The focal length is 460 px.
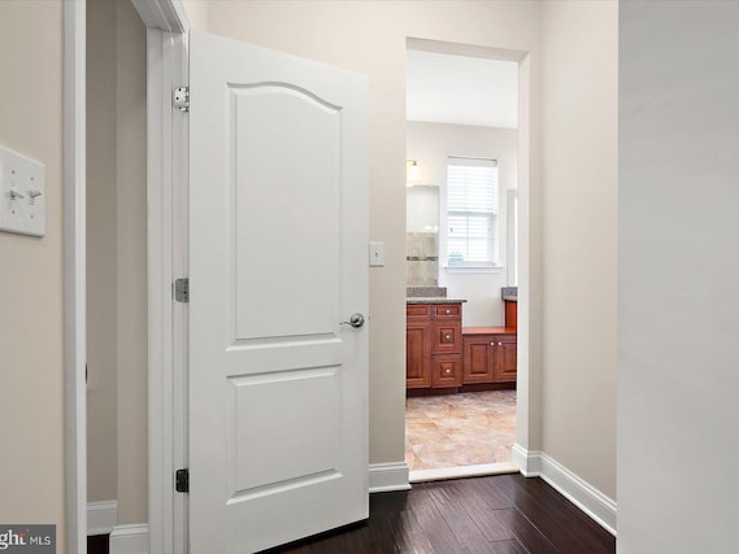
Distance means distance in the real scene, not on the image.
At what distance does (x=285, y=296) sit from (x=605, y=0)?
1967mm

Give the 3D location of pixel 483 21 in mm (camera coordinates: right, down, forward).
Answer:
(636, -1422, 2523)

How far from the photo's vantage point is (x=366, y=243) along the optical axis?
6.97 feet

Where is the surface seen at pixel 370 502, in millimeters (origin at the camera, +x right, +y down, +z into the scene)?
(8, 1115, 2254)

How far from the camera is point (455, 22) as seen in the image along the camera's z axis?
2.49 metres

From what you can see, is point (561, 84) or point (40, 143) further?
point (561, 84)

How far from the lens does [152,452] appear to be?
175 centimetres

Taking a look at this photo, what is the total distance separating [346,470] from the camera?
2054mm

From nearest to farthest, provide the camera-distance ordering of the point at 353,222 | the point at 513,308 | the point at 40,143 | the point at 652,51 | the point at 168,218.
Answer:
1. the point at 40,143
2. the point at 652,51
3. the point at 168,218
4. the point at 353,222
5. the point at 513,308

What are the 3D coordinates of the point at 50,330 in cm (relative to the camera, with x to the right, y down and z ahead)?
(-53, 9, 77)

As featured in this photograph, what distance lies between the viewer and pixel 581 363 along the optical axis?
2.23 m

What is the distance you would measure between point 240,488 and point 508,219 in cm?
419

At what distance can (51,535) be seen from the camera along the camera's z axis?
0.76 meters

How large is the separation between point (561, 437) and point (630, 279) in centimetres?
168

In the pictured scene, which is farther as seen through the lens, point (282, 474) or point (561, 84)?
point (561, 84)

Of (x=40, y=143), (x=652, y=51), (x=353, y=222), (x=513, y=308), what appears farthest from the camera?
(x=513, y=308)

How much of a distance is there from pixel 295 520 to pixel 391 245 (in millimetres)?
1354

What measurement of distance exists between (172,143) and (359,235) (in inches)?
33.3

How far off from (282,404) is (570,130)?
193 centimetres

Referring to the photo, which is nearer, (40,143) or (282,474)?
(40,143)

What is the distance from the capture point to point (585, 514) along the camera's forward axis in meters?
2.11

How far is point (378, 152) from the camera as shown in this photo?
2.39 metres

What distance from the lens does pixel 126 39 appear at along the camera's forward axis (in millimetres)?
1850
